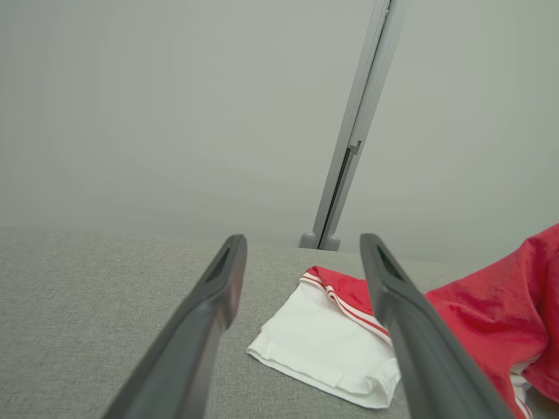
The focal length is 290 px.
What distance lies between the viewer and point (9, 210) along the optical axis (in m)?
0.687

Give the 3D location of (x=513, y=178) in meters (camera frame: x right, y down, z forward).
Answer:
(0.685, -0.092, 0.765)

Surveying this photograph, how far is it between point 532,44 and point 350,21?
1.498 feet

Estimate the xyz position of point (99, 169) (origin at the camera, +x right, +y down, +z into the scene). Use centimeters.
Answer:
(-39.2, -8.6, 66.6)

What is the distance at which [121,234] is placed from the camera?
0.403 meters

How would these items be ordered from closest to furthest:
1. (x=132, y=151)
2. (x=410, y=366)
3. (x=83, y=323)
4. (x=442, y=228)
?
(x=410, y=366) < (x=83, y=323) < (x=132, y=151) < (x=442, y=228)

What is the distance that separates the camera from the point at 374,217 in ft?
2.562

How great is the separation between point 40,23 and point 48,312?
56.0 cm

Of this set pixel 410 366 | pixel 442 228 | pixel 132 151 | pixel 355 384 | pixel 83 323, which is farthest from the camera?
pixel 442 228

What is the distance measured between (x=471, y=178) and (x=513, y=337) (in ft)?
2.093

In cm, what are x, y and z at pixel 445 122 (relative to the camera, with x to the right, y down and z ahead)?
(41.5, -21.9, 68.2)

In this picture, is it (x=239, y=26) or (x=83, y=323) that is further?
(x=239, y=26)

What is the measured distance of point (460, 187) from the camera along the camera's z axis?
2.499 feet

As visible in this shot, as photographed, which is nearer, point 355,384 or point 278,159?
point 355,384

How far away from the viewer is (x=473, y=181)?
29.80 inches

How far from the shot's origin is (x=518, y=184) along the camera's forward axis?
0.773m

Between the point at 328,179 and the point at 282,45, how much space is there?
31.2 cm

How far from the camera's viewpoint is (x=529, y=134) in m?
0.711

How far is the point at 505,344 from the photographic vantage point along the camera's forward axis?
238 millimetres

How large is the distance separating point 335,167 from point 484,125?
1.332ft

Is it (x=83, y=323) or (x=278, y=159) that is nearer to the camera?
(x=83, y=323)

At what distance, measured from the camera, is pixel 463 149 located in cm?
71.4

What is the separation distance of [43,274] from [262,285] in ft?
0.712
